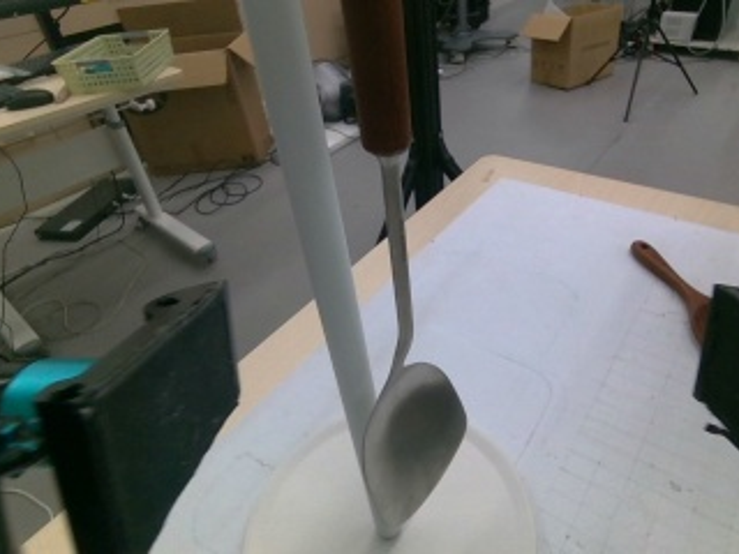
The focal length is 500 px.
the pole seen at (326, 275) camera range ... 21.3 centimetres
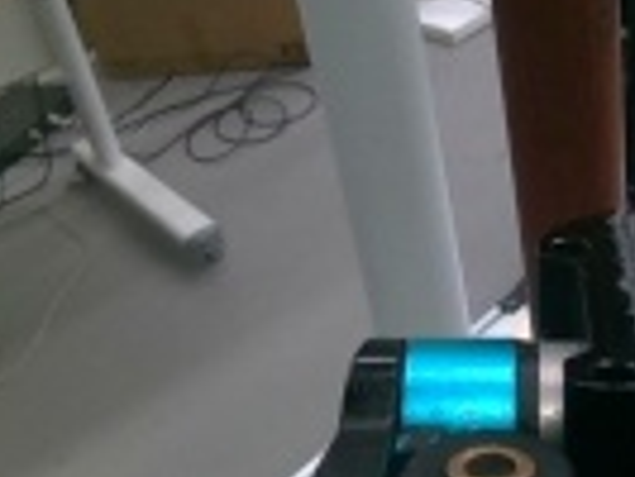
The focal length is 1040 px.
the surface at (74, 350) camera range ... 178.9 centimetres
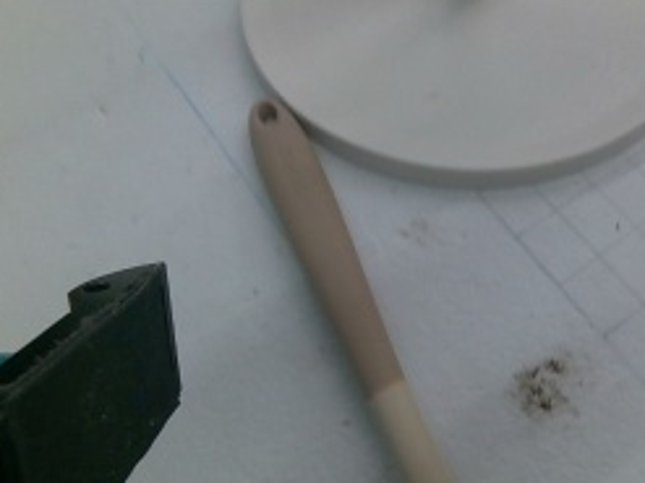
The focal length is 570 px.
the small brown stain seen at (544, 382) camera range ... 18.3 centimetres
